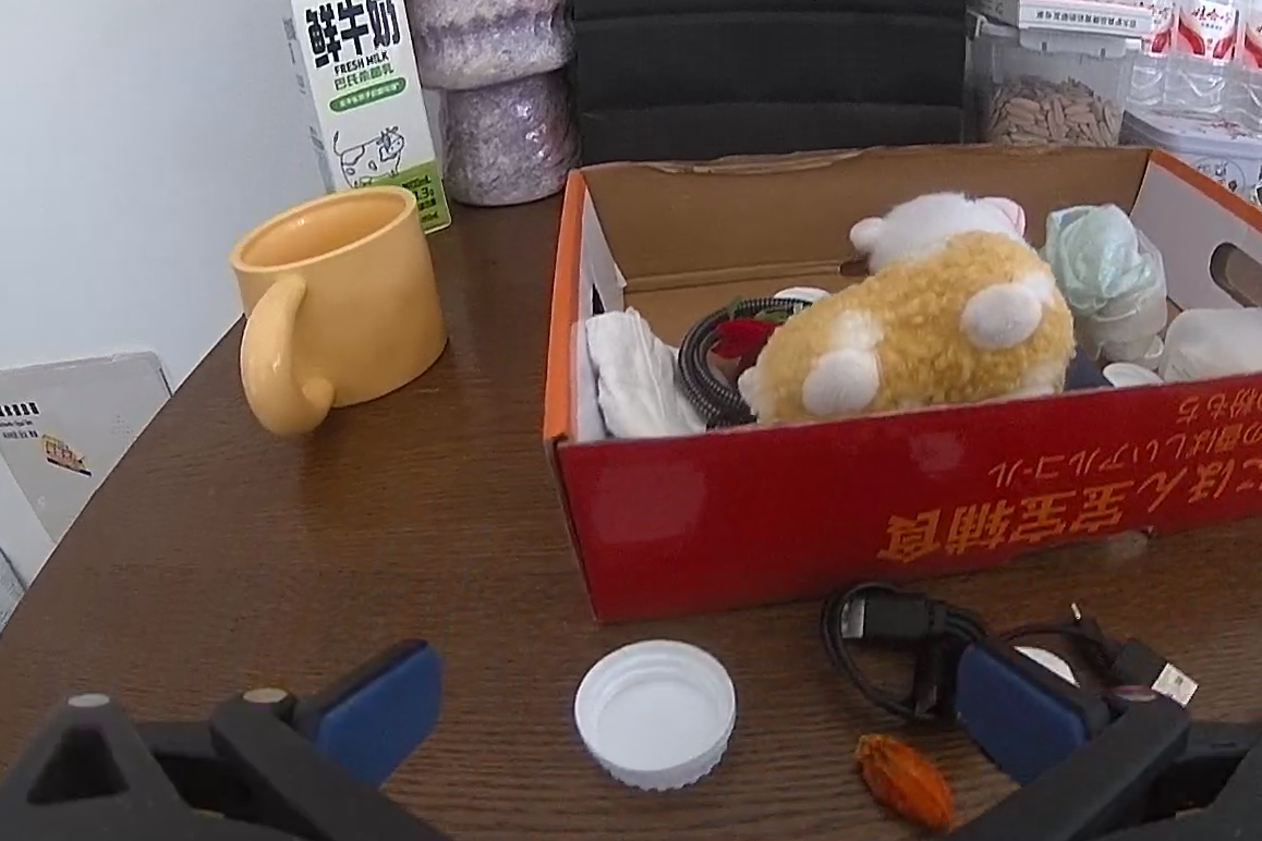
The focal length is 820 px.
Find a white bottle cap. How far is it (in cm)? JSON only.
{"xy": [653, 708], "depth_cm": 20.4}
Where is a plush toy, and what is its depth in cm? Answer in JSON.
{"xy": [962, 315], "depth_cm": 22.0}
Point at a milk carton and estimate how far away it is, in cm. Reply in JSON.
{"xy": [351, 49], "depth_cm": 43.6}
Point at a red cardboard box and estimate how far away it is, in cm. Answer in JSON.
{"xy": [738, 516], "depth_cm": 22.2}
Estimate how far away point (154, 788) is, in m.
0.07
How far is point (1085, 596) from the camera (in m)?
0.24
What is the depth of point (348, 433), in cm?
34.6
